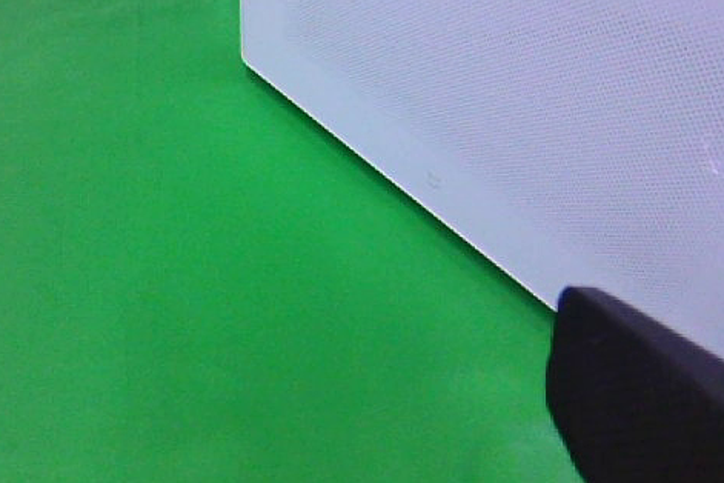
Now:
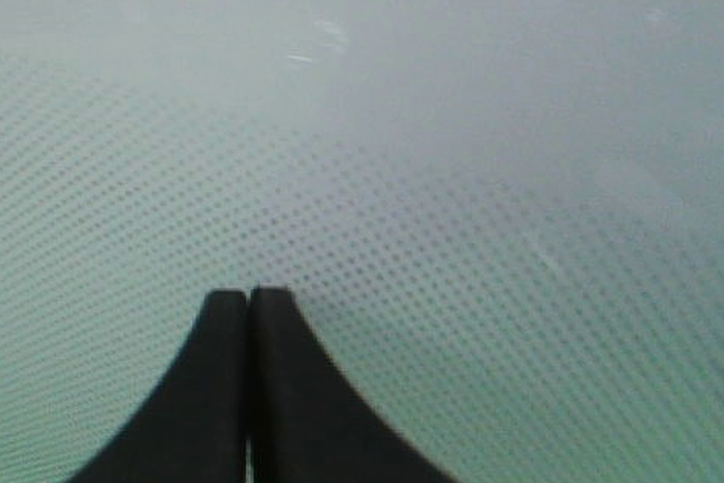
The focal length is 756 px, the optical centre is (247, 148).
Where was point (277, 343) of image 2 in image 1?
on the gripper
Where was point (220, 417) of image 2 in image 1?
on the gripper
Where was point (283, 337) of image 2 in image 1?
on the gripper
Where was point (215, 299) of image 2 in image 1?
on the gripper
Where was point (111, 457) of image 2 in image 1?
on the gripper
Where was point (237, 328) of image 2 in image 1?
on the gripper
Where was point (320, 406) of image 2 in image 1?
on the gripper
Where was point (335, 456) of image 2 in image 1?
on the gripper
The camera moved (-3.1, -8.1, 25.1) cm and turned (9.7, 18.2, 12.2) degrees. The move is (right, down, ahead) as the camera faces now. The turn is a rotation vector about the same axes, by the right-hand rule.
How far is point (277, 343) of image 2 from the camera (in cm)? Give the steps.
In image 1: it moves with the camera, so can't triangulate
Depth by eye ≈ 9.7 cm
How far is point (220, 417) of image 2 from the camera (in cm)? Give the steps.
In image 1: it moves with the camera, so can't triangulate
Depth by eye ≈ 8.2 cm
